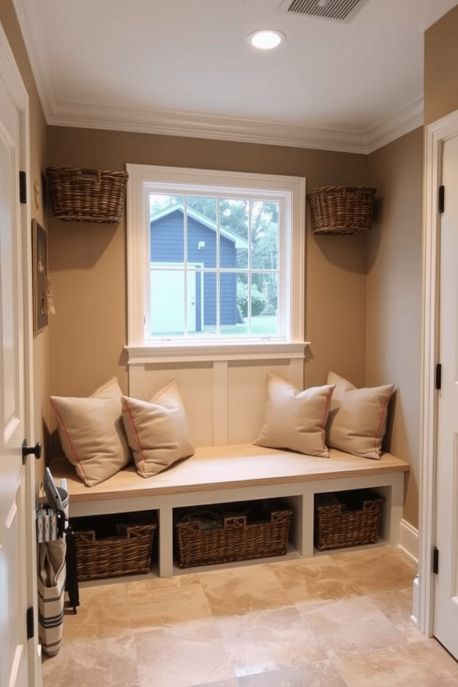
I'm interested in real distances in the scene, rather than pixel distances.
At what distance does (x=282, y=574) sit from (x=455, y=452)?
4.03ft

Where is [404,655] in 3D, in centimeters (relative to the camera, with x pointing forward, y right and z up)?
(209, 72, -128)

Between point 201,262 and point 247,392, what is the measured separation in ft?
2.93

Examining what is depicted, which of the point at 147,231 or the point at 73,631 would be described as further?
the point at 147,231

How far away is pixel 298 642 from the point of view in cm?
218

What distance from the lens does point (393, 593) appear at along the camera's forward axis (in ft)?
8.35

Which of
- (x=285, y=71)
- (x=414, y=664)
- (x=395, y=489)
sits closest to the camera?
(x=414, y=664)

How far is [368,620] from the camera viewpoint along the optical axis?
91.5 inches

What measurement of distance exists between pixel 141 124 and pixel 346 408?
6.88ft

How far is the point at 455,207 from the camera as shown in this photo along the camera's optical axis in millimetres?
1984

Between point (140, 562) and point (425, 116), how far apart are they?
253 cm

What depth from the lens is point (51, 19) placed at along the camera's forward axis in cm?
204

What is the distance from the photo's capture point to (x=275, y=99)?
278cm

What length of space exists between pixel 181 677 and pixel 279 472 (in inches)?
44.3

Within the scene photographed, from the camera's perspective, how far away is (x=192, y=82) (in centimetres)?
259

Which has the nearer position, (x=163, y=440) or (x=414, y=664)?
(x=414, y=664)

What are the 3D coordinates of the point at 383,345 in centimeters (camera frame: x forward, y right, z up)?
(325, 99, -1)

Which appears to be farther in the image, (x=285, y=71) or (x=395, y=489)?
(x=395, y=489)

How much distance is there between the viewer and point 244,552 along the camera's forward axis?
287cm

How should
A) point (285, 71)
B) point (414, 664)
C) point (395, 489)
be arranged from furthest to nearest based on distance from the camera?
1. point (395, 489)
2. point (285, 71)
3. point (414, 664)

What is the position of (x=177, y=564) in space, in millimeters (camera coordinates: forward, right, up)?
(2816, -284, -1223)

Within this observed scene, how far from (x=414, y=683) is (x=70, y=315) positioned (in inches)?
96.1

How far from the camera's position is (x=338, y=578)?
269 cm
